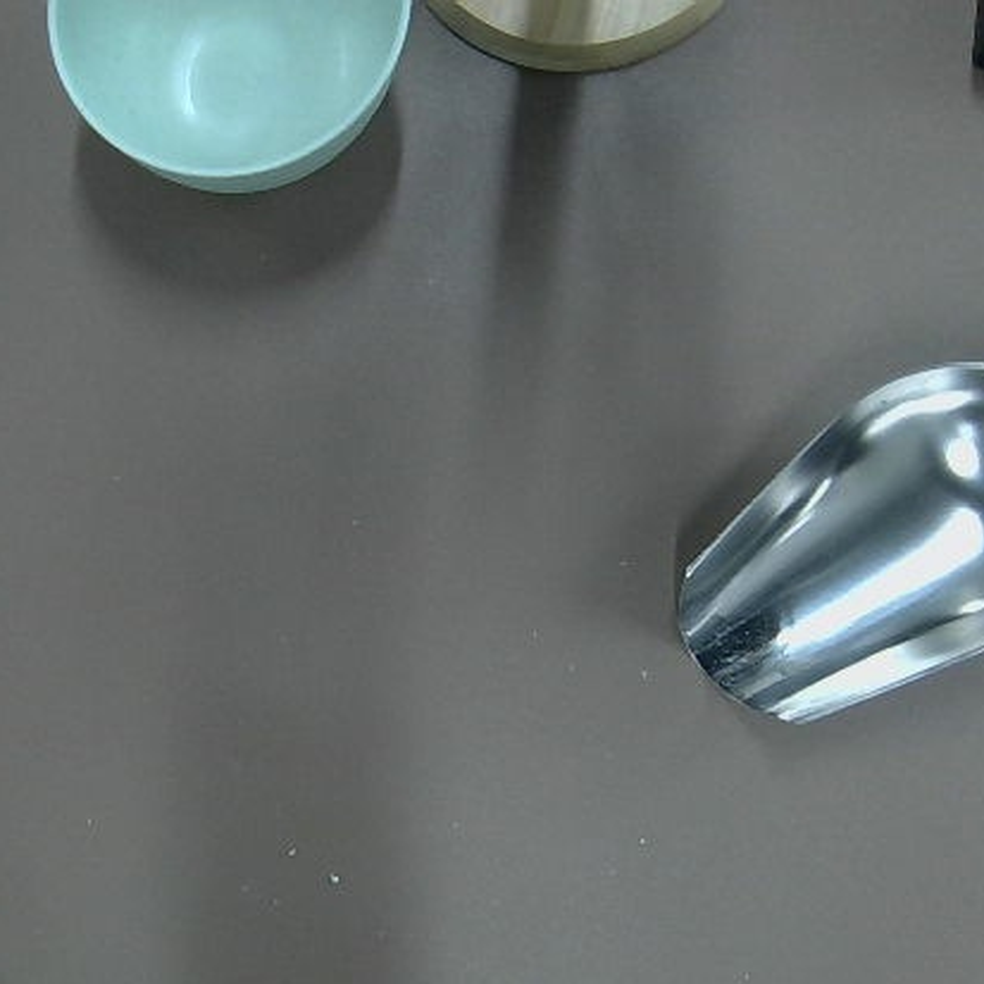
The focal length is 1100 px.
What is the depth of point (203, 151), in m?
0.442
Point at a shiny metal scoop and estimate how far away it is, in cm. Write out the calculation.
Position in the image: (942, 518)
Edge pixels: (858, 405), (964, 657)
Apparent size = √((964 - 858)² + (657 - 405)²) = 273 px
Actual size ≈ 9.6 cm
Depth = focal length × actual size / apparent size = 1100 × 9.6 / 273 = 38.7 cm
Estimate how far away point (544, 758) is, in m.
0.425
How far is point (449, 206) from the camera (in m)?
0.446
